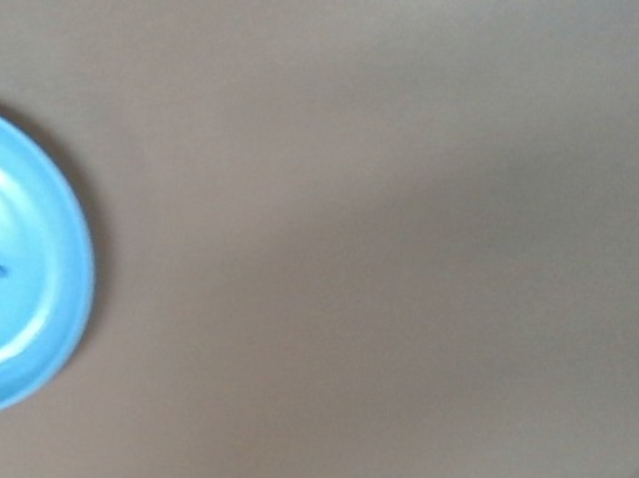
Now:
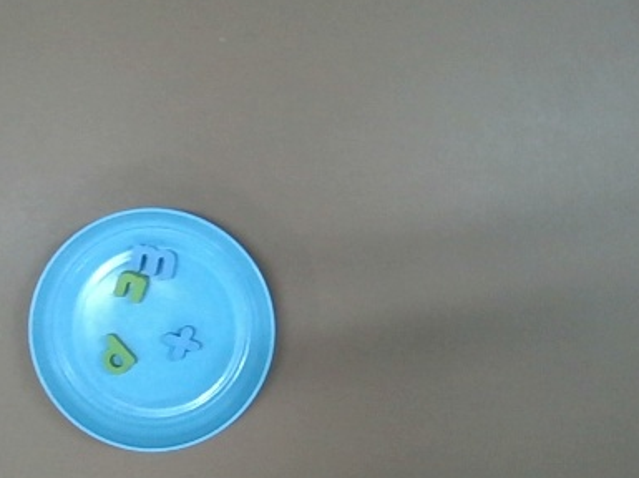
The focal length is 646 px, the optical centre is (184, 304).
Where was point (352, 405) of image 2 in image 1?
[222, 322]
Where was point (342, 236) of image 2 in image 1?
[171, 90]
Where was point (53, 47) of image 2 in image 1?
out of view
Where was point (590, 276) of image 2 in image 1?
[537, 98]
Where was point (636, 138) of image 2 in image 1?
out of view
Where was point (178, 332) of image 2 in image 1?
out of view
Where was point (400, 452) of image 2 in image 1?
[295, 372]
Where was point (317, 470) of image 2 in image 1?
[190, 408]
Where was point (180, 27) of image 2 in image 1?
out of view
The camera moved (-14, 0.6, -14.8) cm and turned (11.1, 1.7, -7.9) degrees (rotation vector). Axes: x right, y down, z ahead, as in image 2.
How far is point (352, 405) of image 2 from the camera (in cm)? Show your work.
In image 1: (222, 322)
Lens distortion: small
With the camera's turn undone = (222, 322) rotated by (-11.1, -1.7, 7.9) degrees = (192, 453)
Parallax in x = 192 - 352 = -160 px
Pixels from centre = 192 - 184 = 8 px
Depth = (focal length * move right - pixels from centre * move ahead) / parallax = (646 * (-14) - 8 * (-14.8)) / (-160) = (-9044 - (-118.4)) / (-160) = -8925.6 / (-160) = 55.8 cm
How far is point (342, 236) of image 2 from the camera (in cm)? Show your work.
In image 1: (171, 90)
Lens distortion: small
With the camera's turn undone = (171, 90) rotated by (-11.1, -1.7, 7.9) degrees = (173, 221)
Parallax in x = 173 - 342 = -169 px
Pixels from centre = 173 - 184 = -11 px
Depth = (focal length * move right - pixels from centre * move ahead) / parallax = (646 * (-14) - (-11) * (-14.8)) / (-169) = (-9044 - 162.8) / (-169) = -9206.8 / (-169) = 54.5 cm
